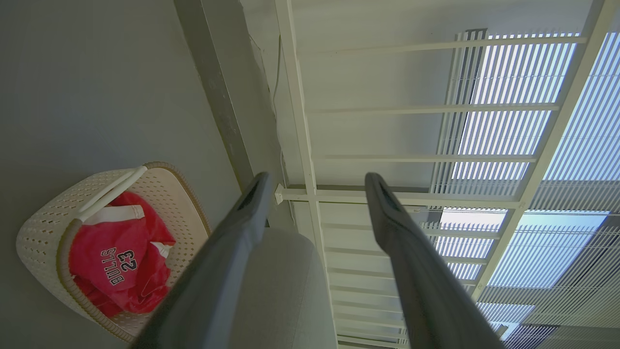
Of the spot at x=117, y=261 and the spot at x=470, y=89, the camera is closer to the spot at x=117, y=261.
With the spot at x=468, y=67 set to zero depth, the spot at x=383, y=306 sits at 71 centimetres.
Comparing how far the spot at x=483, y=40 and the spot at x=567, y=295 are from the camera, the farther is the spot at x=567, y=295.
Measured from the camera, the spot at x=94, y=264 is 33 centimetres away.
